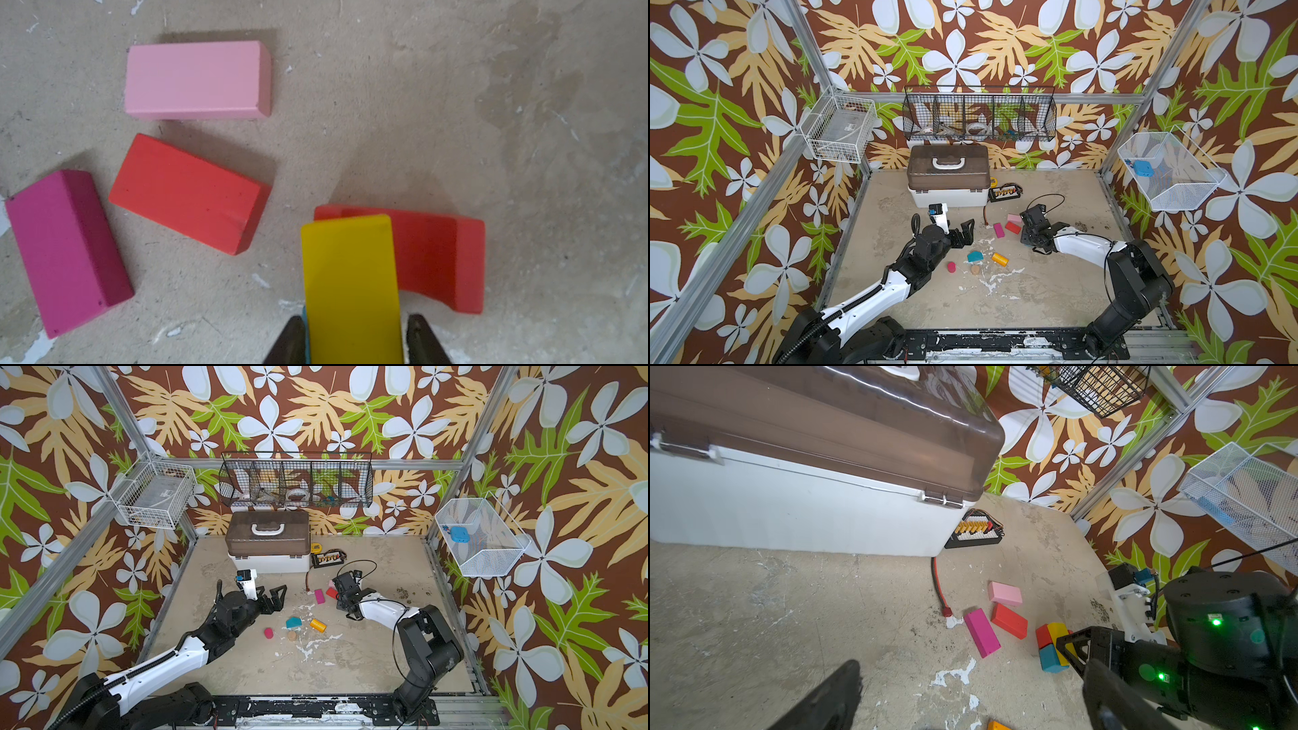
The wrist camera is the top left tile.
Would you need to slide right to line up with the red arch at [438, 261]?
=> yes
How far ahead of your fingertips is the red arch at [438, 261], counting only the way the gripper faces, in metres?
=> Estimated 0.024 metres.
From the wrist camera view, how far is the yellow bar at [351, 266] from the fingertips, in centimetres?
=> About 2.1 centimetres from the yellow bar at [351, 266].
